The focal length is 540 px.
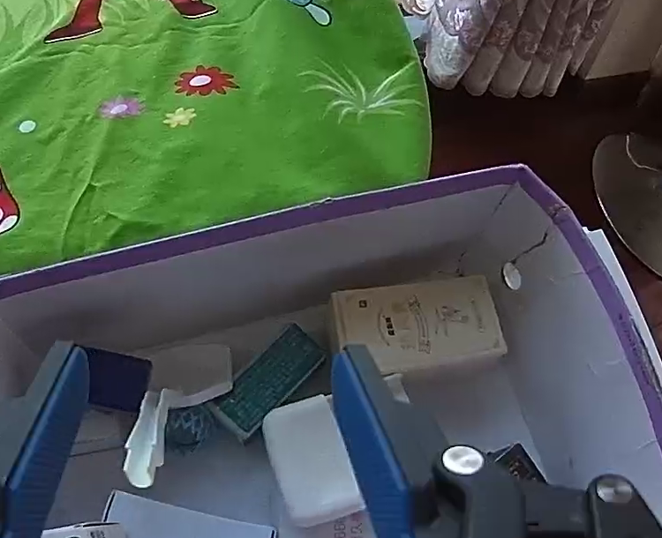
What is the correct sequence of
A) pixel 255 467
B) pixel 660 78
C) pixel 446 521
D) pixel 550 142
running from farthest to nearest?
1. pixel 660 78
2. pixel 550 142
3. pixel 255 467
4. pixel 446 521

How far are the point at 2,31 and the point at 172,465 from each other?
31.5 cm

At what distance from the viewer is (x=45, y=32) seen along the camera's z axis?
30.4 centimetres

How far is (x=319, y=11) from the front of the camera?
326mm

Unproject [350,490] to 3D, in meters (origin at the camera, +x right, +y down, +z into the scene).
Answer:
(0.013, 0.105, 0.244)

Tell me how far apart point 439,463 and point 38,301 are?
8.35 inches

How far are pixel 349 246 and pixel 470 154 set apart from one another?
92.3cm

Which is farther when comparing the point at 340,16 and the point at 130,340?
the point at 340,16

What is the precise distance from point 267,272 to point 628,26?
4.125 ft

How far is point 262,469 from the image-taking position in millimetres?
294

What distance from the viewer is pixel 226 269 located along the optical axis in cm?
26.7

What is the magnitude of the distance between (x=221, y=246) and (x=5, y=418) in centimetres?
17.2

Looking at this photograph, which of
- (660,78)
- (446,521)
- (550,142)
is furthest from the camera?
(660,78)

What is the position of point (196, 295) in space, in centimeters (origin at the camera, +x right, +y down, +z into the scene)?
(-7.0, 1.4, 27.8)

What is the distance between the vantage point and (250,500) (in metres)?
0.284

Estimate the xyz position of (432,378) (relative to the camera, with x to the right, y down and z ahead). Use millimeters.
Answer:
(61, 64, 309)

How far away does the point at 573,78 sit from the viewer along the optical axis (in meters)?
1.181

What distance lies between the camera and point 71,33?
1.018 feet

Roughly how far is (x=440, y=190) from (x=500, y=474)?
212 mm

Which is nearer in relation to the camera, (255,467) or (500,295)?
(255,467)

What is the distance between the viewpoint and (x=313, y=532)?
256 mm

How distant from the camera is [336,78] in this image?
1.003ft

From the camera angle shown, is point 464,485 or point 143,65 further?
point 143,65
